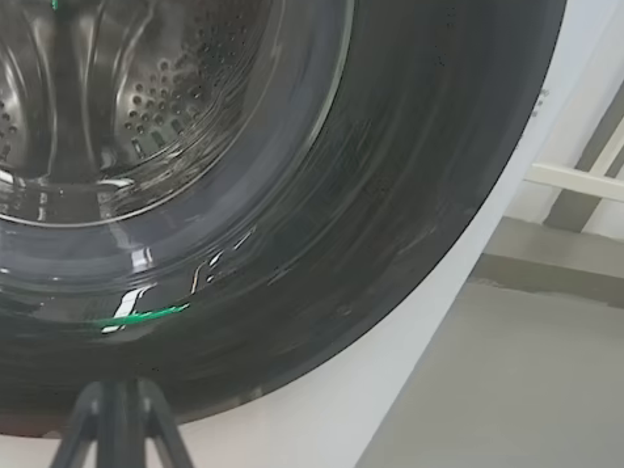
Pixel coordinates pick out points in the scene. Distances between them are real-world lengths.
What's the distance between the spot at (400,430) and the spot at (527,102)? Answer in a sentence. -> The segment joining the spot at (400,430) and the spot at (527,102) has a length of 0.644m.
Say which is more distant from the camera: the spot at (400,430) or the spot at (473,361). Answer in a sentence. -> Measured from the camera, the farther of the spot at (400,430) and the spot at (473,361) is the spot at (473,361).
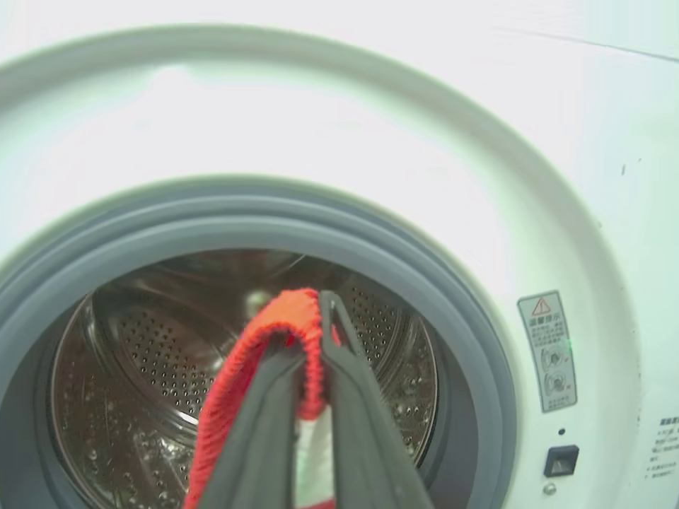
What's the distance between the spot at (130,201) and the spot at (530,406)? Answer in a sentence. -> The segment joining the spot at (130,201) and the spot at (530,406) has a length of 0.237m.
Say which is more distant from the camera: the spot at (587,363) or the spot at (130,201). Answer in a sentence. -> Measured from the camera, the farther of the spot at (587,363) and the spot at (130,201) is the spot at (587,363).
